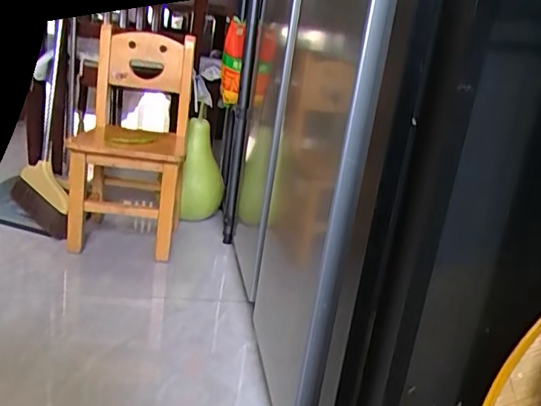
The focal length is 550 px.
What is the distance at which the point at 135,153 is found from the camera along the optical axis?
1.275 meters

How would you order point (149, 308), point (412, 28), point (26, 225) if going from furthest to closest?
1. point (26, 225)
2. point (149, 308)
3. point (412, 28)

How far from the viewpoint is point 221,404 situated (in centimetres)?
91.2

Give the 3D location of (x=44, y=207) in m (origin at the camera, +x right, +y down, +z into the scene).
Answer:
(-0.604, 0.011, 1.467)

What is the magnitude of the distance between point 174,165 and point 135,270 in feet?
0.987

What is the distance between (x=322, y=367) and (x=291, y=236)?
881 mm

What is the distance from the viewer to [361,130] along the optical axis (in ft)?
1.891

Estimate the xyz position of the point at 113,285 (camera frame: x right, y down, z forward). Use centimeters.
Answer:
(-38.9, 20.3, 136.0)

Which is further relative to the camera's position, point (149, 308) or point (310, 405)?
point (149, 308)

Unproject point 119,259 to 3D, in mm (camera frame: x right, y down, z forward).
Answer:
(-397, 149, 1442)

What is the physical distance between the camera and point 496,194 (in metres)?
0.706

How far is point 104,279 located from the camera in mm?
1374

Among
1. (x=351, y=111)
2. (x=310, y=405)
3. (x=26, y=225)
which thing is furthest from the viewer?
(x=26, y=225)

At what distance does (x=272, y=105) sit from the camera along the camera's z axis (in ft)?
4.906

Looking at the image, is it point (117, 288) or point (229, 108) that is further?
point (229, 108)

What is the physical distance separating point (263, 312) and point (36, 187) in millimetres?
727

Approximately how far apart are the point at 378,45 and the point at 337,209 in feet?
0.613

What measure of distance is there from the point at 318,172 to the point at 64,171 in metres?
0.804

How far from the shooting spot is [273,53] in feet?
4.336

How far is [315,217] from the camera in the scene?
146.7 centimetres

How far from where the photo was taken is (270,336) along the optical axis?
130.2 cm

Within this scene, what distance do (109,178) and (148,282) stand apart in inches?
13.83

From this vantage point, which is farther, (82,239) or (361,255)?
(82,239)
